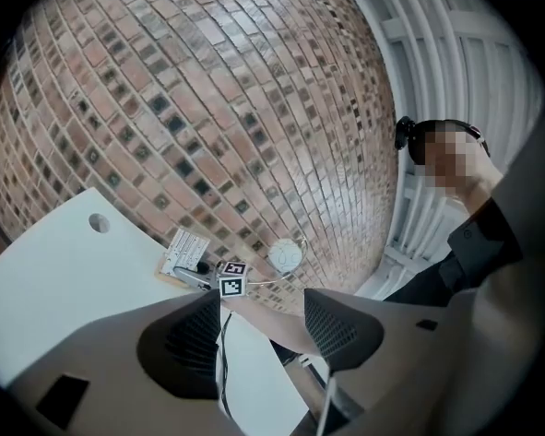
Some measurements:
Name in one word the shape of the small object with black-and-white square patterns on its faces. Cube
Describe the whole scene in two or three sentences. A tilted wide-angle view shows a white table in front of a brick wall, with the gripper's dark jaws at the bottom. A few small items, including a card with printed text and a cube with black-and-white markers, are near the table's edge. On the right is a person in dark clothing whose face is pixelated.
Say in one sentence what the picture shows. The picture shows a gripper's view of a white table with a few small items, a brick wall, and a person off to the side.
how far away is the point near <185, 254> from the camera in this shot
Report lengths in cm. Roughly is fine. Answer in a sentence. I'd estimate 31 centimetres.
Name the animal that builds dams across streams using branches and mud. The beaver
